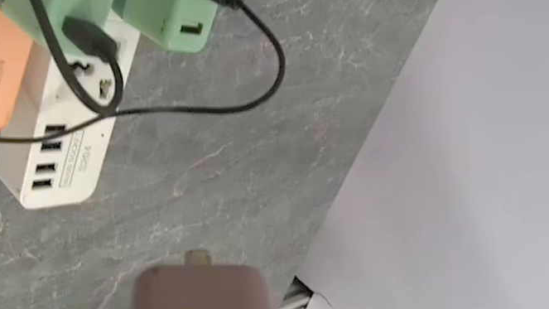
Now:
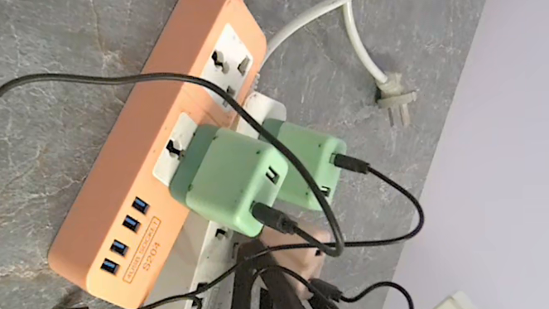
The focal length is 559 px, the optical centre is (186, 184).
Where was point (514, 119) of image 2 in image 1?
out of view
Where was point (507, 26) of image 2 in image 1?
out of view
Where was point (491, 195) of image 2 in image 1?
out of view
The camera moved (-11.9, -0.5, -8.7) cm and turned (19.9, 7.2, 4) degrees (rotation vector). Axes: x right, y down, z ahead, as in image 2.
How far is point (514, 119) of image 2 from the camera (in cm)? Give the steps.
In image 1: out of view, so can't triangulate
Estimated depth ≈ 70.1 cm
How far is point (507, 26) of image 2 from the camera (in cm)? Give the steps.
In image 1: out of view, so can't triangulate
Estimated depth ≈ 71.6 cm
